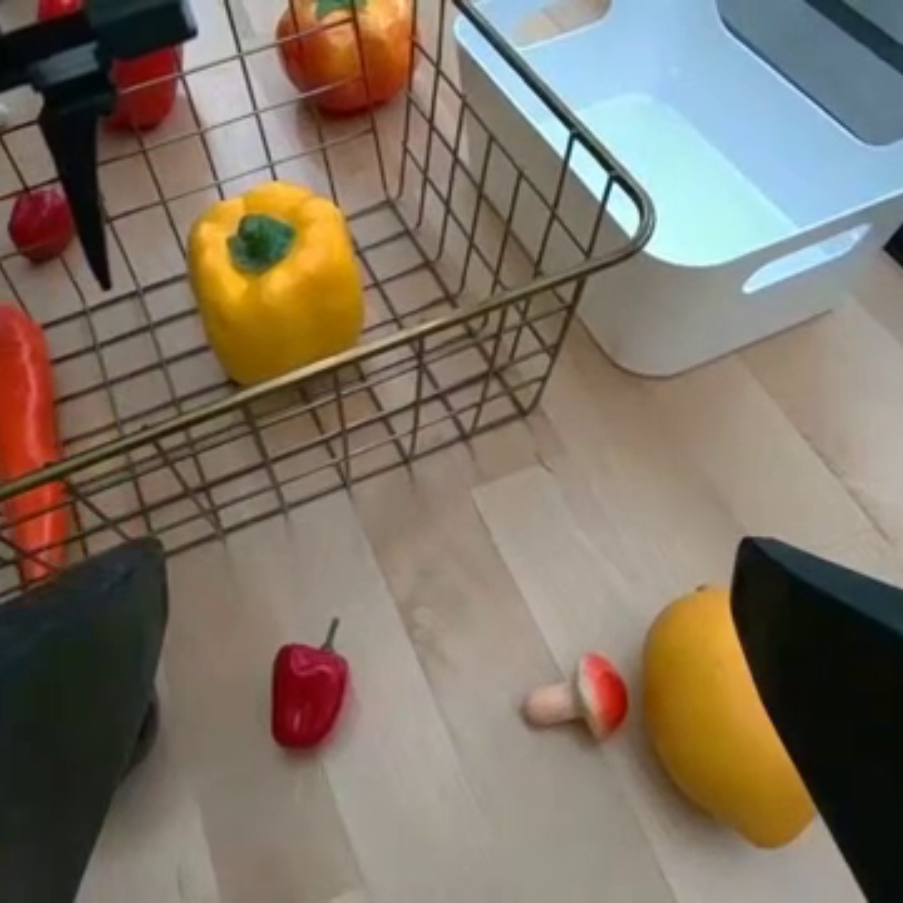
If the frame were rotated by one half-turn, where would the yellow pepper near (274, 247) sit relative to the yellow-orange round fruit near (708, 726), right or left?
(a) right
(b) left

a

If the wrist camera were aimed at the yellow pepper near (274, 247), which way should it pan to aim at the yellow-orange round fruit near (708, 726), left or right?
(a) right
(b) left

a

